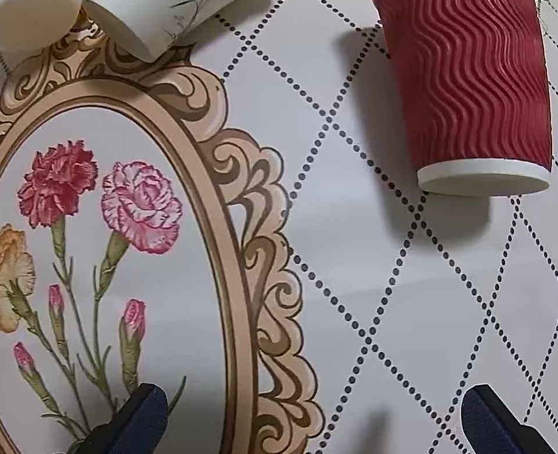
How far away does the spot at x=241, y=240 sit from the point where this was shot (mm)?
154 millimetres
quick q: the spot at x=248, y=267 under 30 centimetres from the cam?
yes
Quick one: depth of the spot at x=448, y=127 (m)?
0.12 metres
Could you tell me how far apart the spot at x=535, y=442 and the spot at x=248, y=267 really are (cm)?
13 centimetres
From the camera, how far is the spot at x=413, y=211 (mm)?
162 millimetres
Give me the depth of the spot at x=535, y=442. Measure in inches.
2 inches
